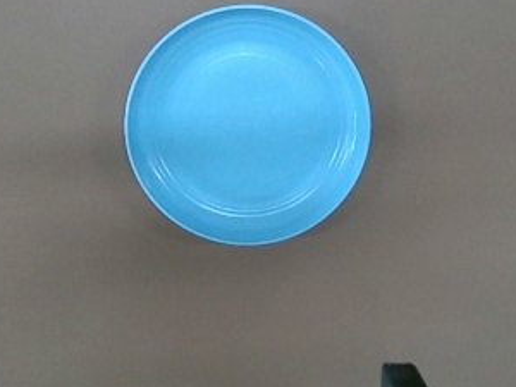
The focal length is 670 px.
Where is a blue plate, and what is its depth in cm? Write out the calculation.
Location: (248, 102)
Edge pixels: (126, 124), (368, 124)
Size in the image = 368 - 126 = 242 px
True size ≈ 19.5 cm
Depth = focal length × true size / size in the image = 670 × 19.5 / 242 = 54.0 cm
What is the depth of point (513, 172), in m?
0.569
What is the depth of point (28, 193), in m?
0.567
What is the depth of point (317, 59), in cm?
54.0
